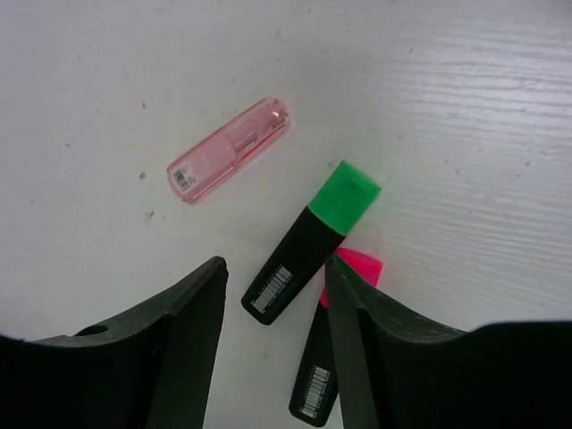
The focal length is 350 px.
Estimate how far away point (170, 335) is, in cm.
7.8
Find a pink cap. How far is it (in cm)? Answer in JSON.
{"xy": [364, 264], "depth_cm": 18.5}
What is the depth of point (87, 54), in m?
0.243
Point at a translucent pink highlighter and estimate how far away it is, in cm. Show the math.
Location: (228, 148)
Opposite edges: (173, 190), (285, 106)
Size in the image = sqrt((285 - 173)**2 + (190 - 106)**2) = 140 px
True size ~ 8.5 cm
Depth = focal length * true size / size in the image = 350 * 8.5 / 140 = 21.2 cm
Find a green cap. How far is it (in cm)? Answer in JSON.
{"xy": [345, 198], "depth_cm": 17.9}
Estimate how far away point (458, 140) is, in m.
0.177
